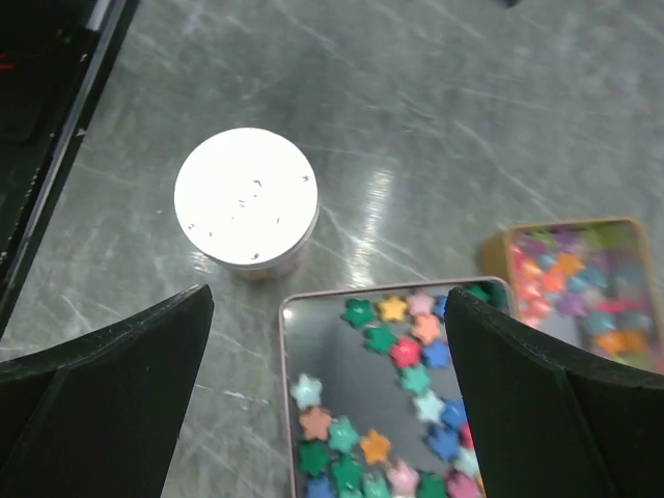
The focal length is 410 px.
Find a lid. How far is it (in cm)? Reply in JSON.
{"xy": [245, 186], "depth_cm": 24.3}
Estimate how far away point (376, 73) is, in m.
0.377
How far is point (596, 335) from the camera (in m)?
0.350
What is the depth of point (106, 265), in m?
0.325
